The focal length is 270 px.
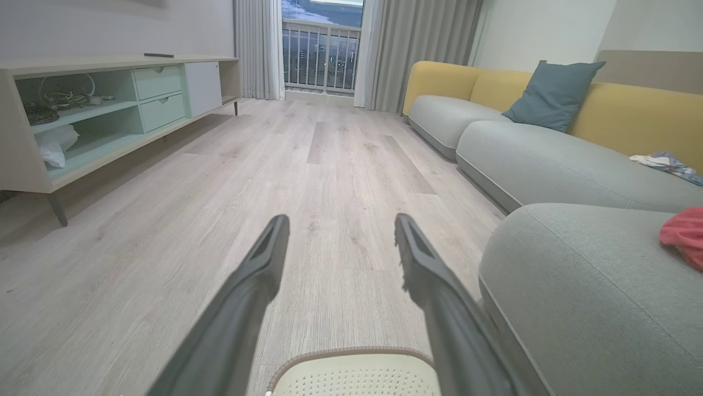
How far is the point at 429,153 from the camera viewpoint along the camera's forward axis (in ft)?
6.932

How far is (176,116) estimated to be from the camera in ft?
4.878

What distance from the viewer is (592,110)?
4.758ft

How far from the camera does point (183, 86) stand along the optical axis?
4.900 feet

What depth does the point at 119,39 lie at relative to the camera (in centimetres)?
141.3

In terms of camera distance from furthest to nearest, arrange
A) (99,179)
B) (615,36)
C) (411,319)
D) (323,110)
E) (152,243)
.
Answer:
(323,110) → (615,36) → (99,179) → (152,243) → (411,319)

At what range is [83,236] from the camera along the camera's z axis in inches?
33.32

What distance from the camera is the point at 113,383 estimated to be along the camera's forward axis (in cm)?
49.4

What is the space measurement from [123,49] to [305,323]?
1792 millimetres

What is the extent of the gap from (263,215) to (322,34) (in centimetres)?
322.9

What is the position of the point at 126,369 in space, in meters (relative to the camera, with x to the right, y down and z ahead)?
(-0.454, 0.368, 0.521)

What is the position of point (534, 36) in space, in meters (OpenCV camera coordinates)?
(1.669, -1.372, 2.340)

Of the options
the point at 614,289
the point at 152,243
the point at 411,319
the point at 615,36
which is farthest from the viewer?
the point at 615,36

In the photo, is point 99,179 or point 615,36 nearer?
point 99,179

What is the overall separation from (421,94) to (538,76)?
121.5cm

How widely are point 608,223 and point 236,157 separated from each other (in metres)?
1.617

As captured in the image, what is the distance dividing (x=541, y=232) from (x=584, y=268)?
11.4 cm

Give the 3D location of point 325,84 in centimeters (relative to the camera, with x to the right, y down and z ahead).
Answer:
(-32.3, -145.6, 375.3)

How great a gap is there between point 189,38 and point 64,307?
2257 millimetres

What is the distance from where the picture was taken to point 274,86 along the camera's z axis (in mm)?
3422

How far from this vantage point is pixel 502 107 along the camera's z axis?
2194mm

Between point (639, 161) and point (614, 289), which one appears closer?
point (614, 289)

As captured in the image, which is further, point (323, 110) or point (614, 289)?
point (323, 110)
